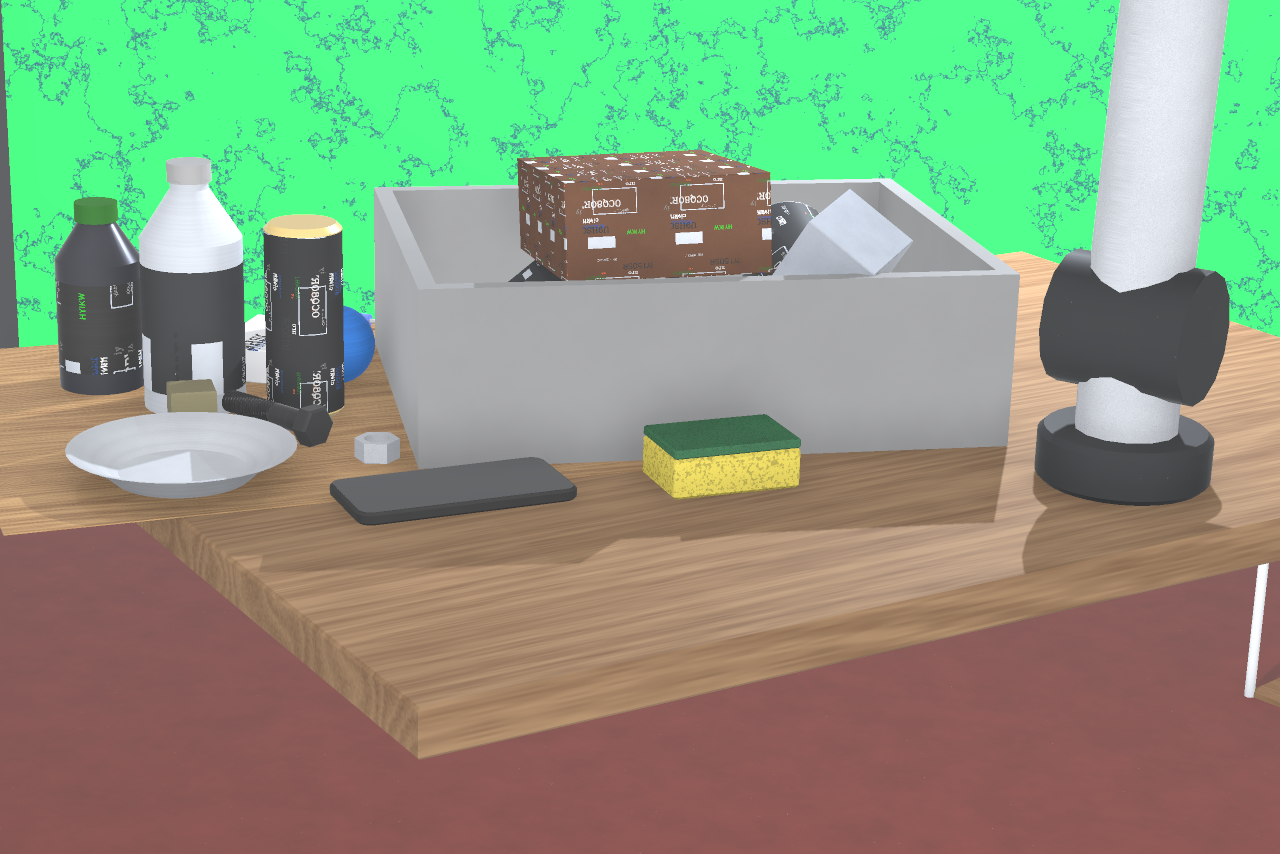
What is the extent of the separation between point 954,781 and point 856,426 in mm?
1288

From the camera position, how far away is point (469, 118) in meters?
4.016

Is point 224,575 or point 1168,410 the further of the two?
point 1168,410

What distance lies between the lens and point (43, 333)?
4164 millimetres

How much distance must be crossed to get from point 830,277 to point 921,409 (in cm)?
11.3

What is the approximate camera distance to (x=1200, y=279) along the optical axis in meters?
1.562

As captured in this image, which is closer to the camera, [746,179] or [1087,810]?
[746,179]

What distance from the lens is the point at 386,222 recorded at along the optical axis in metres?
1.777

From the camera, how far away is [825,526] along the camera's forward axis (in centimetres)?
153.9

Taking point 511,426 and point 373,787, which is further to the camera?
point 373,787

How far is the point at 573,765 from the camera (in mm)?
2890

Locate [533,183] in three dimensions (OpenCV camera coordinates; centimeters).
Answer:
(-7.5, -17.2, 176.6)

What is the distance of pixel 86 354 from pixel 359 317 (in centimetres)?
19.2

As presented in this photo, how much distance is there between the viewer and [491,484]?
1571 millimetres

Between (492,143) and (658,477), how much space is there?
2.490m

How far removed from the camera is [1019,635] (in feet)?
10.821

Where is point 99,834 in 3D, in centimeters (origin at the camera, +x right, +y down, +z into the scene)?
(-58.2, 43.9, 269.7)
